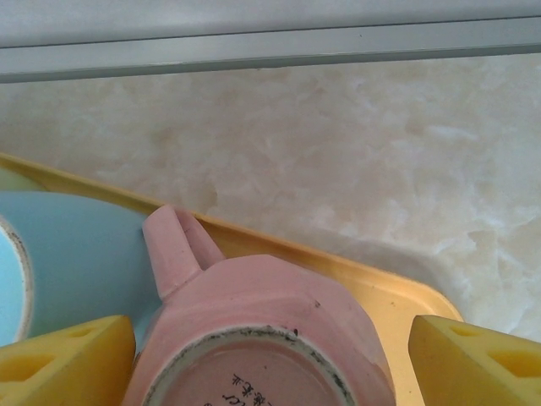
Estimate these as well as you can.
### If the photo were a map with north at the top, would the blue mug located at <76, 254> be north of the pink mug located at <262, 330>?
yes

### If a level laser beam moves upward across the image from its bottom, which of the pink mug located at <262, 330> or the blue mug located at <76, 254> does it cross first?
the pink mug

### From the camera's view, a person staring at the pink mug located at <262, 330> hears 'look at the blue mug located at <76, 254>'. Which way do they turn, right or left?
left

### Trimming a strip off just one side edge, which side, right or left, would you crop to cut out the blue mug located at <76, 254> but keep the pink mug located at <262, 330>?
left

